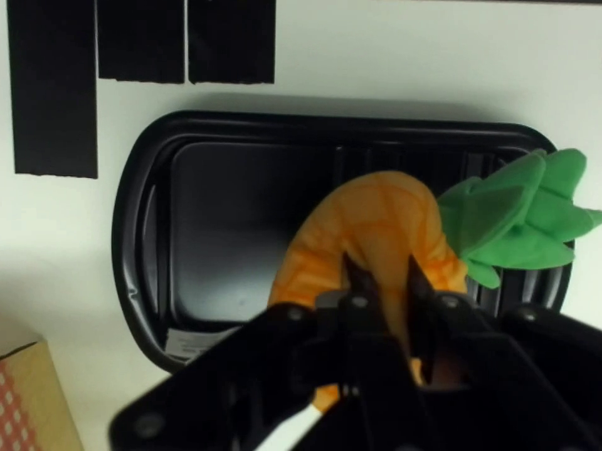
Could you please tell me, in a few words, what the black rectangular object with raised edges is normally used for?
Holding or carrying items
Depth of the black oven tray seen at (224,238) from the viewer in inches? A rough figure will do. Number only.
11
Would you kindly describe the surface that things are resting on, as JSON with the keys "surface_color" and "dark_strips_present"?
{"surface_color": "white", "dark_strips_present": true}
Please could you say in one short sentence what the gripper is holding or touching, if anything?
The gripper appears to be holding a soft orange object with a green leafy top, like a plush pineapple.
